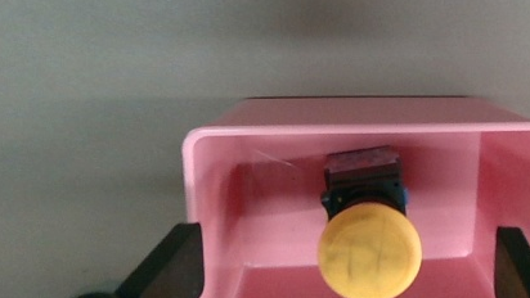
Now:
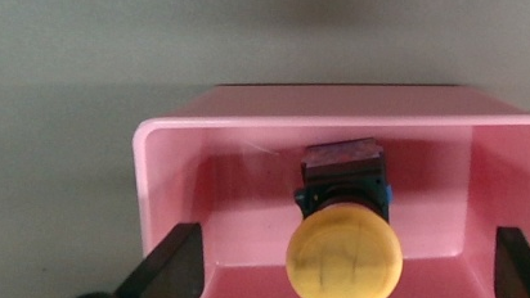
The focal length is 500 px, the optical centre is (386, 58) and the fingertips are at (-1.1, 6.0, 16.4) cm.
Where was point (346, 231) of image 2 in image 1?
[371, 226]
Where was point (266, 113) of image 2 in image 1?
[293, 123]
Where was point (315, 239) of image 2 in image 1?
[344, 234]
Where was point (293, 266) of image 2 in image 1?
[324, 259]
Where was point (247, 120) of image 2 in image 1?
[276, 129]
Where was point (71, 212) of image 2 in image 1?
[110, 217]
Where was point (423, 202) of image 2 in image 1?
[436, 205]
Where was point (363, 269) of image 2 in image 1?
[387, 260]
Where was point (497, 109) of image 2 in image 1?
[502, 117]
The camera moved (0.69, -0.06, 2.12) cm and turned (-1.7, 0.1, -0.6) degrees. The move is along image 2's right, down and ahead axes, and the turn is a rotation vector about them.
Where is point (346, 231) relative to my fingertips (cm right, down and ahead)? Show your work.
In image 1: (371, 226)
Lens distortion: small
Without the rotation = (371, 226) rotated by (1.7, -0.1, 0.6) degrees = (369, 209)
Disparity in x = 369 - 346 = 23 px
Pixels from centre = 369 - 386 = -17 px
Depth = (focal length * move right - pixels from centre * move ahead) / disparity = (500 * 0.69 - (-17) * 2.12) / 23 = (345 - (-36.04)) / 23 = 381.04 / 23 = 16.6 cm
Right of the camera = (x - centre x) * depth / focal length = (346 - 386) * 16.6 / 500 = -1.3 cm
Down from the camera = (y - centre y) * depth / focal length = (231 - 58) * 16.6 / 500 = 5.7 cm
Offset = (right, down, depth) - fingertips = (-1.3, 5.7, 16.6) - (-1.1, 6.0, 16.4) = (-0.2, -0.3, 0.2) cm
Between the fingers? yes
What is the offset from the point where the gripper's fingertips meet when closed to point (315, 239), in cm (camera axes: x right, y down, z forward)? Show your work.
In image 1: (344, 234)
Lens distortion: small
Without the rotation = (344, 234) rotated by (1.7, -0.1, 0.6) degrees = (342, 217)
Disparity in x = 342 - 315 = 27 px
Pixels from centre = 342 - 386 = -44 px
Depth = (focal length * move right - pixels from centre * move ahead) / disparity = (500 * 0.69 - (-44) * 2.12) / 27 = (345 - (-93.28)) / 27 = 438.28 / 27 = 16.2 cm
Right of the camera = (x - centre x) * depth / focal length = (315 - 386) * 16.2 / 500 = -2.3 cm
Down from the camera = (y - centre y) * depth / focal length = (239 - 58) * 16.2 / 500 = 5.9 cm
Offset = (right, down, depth) - fingertips = (-2.3, 5.9, 16.2) - (-1.1, 6.0, 16.4) = (-1.2, -0.1, -0.2) cm
Between the fingers? yes
